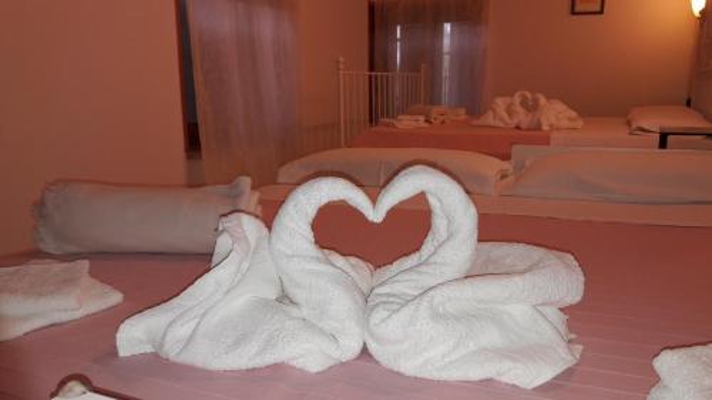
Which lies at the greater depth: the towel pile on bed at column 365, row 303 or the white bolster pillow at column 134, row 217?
Looks like the white bolster pillow.

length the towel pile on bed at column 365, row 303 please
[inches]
I make the towel pile on bed at column 365, row 303 about 29.9in.

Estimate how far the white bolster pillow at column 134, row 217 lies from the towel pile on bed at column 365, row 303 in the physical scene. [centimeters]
approx 70.3cm

